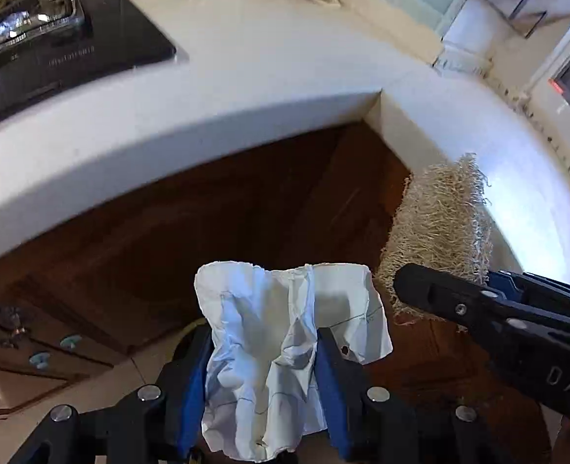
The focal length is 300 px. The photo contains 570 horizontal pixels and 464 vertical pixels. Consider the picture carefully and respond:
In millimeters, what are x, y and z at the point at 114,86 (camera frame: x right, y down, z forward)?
(-108, -99, 157)

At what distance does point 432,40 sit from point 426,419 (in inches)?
17.40

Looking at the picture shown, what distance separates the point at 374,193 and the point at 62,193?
11.15 inches

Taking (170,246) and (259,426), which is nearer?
(259,426)

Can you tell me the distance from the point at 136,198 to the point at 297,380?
0.593 ft

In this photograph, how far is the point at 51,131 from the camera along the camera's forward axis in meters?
0.128

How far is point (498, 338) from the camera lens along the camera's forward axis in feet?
0.252

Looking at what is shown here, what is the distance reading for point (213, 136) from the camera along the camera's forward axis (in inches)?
6.95

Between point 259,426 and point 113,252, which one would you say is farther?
point 113,252

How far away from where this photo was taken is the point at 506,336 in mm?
73

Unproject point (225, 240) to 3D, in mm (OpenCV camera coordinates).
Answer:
(-79, 11, 400)

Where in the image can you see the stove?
(14, 46)

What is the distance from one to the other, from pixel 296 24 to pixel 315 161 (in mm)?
161

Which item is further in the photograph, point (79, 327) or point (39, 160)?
point (79, 327)

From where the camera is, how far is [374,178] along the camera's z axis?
0.302m

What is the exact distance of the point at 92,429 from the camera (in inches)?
2.23

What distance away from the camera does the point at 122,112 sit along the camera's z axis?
0.148 metres

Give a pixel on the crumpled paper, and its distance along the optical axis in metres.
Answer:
(285,361), 0.105 metres

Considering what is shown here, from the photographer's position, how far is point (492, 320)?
8.5cm
